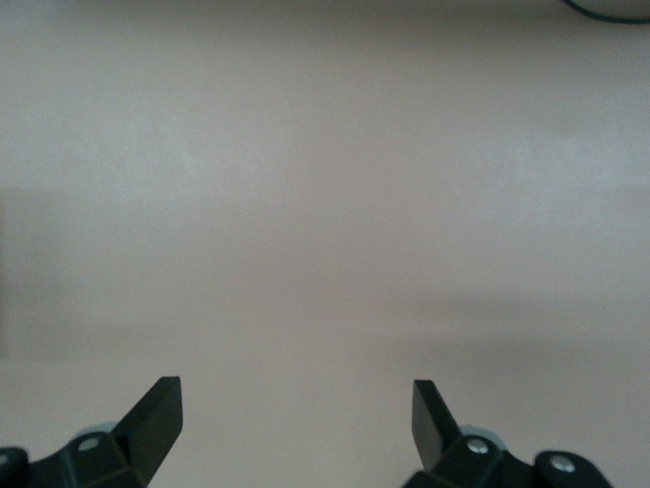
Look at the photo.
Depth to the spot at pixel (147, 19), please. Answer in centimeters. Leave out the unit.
53.7

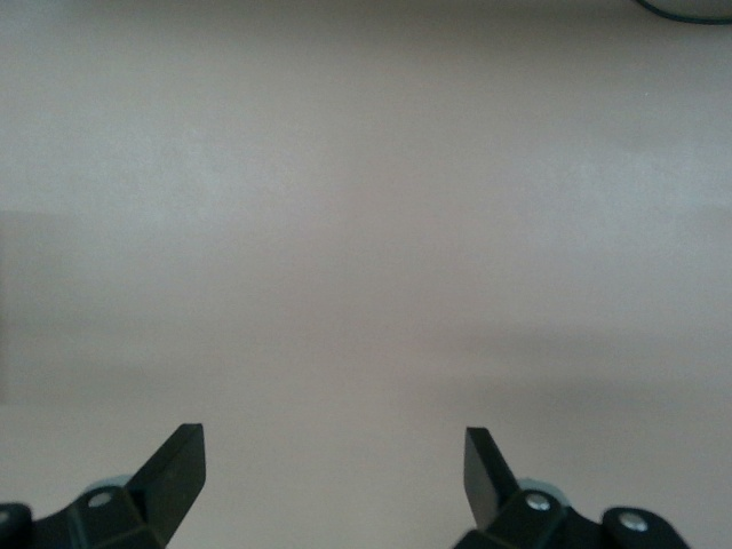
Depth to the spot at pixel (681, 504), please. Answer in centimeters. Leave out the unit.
58.1

